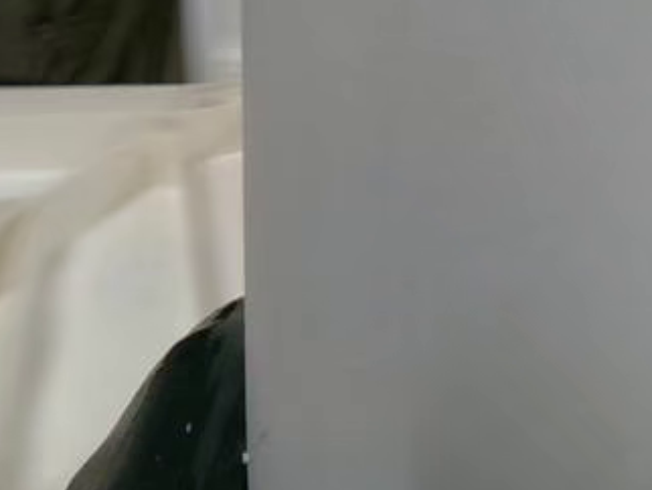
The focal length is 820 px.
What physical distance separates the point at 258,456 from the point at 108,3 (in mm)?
985

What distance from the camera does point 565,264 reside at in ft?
0.175

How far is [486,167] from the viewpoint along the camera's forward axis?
0.053 meters

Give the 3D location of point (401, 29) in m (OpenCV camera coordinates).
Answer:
(0.005, -0.014, 0.053)

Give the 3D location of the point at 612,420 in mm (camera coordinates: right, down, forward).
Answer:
(20, 12, 55)

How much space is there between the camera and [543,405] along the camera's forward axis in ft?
0.178

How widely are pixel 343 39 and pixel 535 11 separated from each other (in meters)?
0.013

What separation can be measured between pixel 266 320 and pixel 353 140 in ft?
0.050

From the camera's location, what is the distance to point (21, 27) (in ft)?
3.124

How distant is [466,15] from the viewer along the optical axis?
0.171 ft

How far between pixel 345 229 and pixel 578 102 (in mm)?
18

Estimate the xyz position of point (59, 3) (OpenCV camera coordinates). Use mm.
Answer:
(-305, -278, 946)

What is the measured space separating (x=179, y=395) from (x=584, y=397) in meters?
0.032

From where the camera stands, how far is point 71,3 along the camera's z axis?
3.114ft

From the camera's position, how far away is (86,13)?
96.0cm

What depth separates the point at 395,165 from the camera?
54 mm

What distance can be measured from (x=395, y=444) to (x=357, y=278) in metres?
0.012

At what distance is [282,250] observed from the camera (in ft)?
0.193
